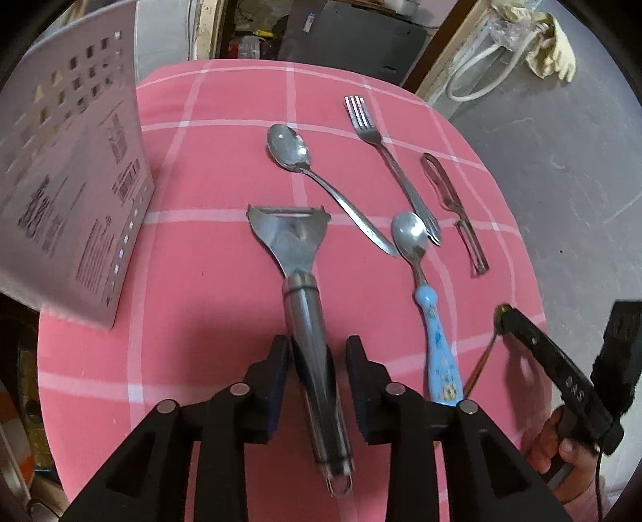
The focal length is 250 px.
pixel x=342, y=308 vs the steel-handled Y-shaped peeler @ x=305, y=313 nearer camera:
the steel-handled Y-shaped peeler @ x=305, y=313
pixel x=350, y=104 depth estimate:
21.9 cm
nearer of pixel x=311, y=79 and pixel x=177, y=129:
pixel x=177, y=129
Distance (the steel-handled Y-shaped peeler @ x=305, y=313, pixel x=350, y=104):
23.5 cm
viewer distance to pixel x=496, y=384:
15.2 cm
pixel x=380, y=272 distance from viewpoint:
16.3 cm
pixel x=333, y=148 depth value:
20.0 cm
